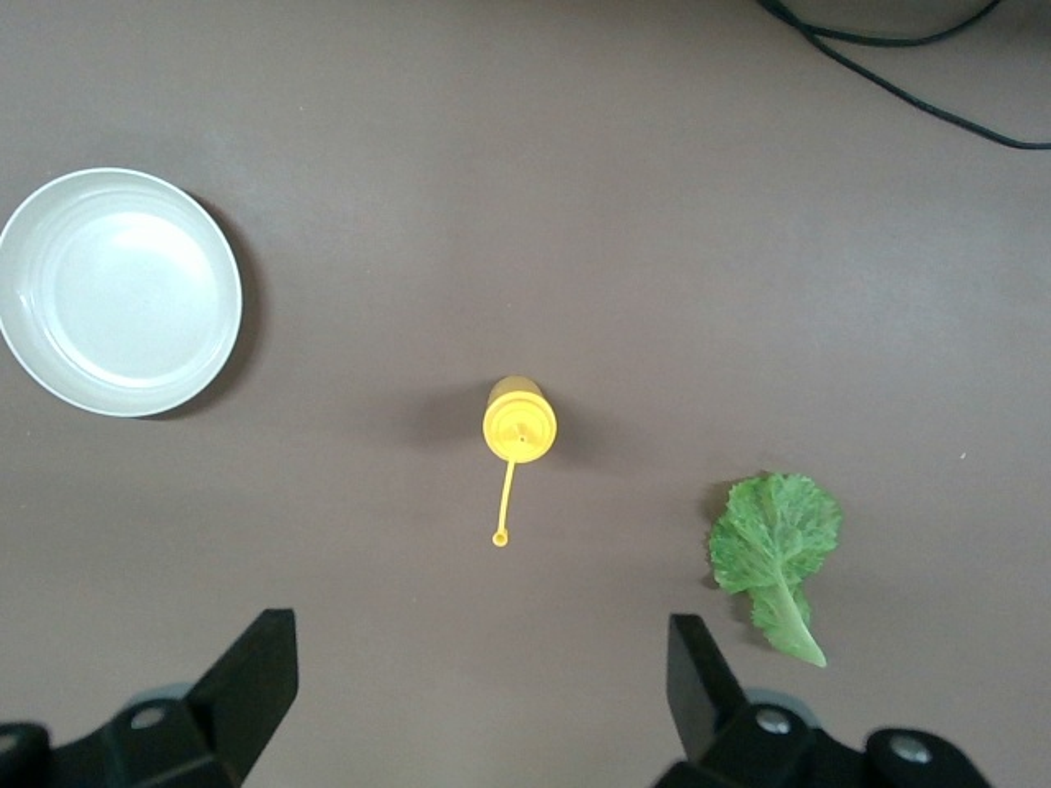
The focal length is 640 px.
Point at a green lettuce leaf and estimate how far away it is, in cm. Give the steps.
Location: (775, 532)
Opposite edges: (764, 633), (782, 474)
Apparent span = sqrt((782 - 764)^2 + (633 - 474)^2) = 160 px
Physical span: about 14.2 cm
Depth = focal length * physical span / apparent span = 640 * 14.2 / 160 = 56.8 cm
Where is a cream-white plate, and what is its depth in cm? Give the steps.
Location: (119, 271)
Opposite edges: (120, 169), (120, 416)
Apparent span = 416 - 169 = 247 px
Physical span: about 20.0 cm
Depth = focal length * physical span / apparent span = 640 * 20.0 / 247 = 51.8 cm
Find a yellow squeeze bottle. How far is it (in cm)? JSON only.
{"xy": [519, 426], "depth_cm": 40.3}
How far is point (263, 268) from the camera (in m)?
0.536
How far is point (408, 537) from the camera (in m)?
0.567
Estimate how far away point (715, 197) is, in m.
0.538
